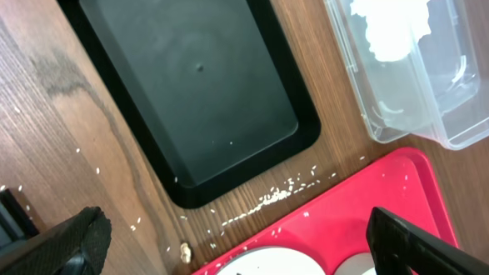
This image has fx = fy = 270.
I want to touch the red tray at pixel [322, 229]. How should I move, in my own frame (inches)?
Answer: The move is 4.6 inches to the right, 8.7 inches down and 7.9 inches forward.
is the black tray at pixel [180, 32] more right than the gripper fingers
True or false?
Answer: false
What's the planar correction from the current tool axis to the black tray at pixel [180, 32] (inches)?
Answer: The alignment correction needed for the black tray at pixel [180, 32] in the gripper frame is 2.6 inches to the left and 1.3 inches up.
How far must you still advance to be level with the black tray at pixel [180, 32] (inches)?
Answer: Estimated 9.7 inches.
